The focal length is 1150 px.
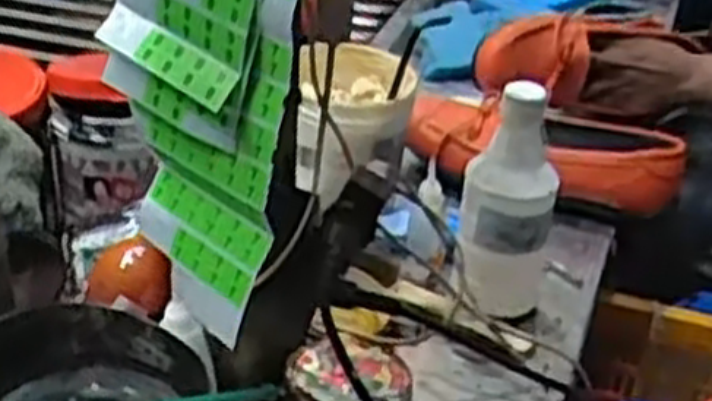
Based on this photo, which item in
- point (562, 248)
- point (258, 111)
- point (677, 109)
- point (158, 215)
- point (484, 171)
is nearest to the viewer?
point (258, 111)

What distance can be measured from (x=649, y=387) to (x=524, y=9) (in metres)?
0.578

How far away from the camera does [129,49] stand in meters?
0.581

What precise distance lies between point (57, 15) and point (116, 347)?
70.5cm

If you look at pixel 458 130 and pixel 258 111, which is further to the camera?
pixel 458 130

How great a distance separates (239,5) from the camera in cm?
53.2

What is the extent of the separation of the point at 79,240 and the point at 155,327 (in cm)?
13.4

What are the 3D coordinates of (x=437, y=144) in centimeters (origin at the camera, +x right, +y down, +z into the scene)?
(7.5, -5.2, 108.2)

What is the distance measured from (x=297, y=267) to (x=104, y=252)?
0.169 metres

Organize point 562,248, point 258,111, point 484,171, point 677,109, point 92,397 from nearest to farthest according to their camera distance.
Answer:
point 258,111 → point 92,397 → point 484,171 → point 562,248 → point 677,109

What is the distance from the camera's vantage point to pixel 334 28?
0.697 m

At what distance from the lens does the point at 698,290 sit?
1.271 meters

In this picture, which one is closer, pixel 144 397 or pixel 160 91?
pixel 160 91

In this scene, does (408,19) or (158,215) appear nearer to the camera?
(158,215)

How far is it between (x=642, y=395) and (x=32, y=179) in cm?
70.0

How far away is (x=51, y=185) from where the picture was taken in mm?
932

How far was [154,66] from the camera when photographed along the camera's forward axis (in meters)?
0.564

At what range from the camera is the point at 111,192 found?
2.979 feet

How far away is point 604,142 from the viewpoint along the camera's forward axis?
3.484 feet

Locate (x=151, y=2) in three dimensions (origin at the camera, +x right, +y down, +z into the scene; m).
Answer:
(-0.102, -0.099, 0.565)

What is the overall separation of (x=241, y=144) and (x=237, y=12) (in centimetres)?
6.8

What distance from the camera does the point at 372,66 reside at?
1023mm

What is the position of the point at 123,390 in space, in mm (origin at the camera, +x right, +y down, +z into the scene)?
(-159, 130, 774)
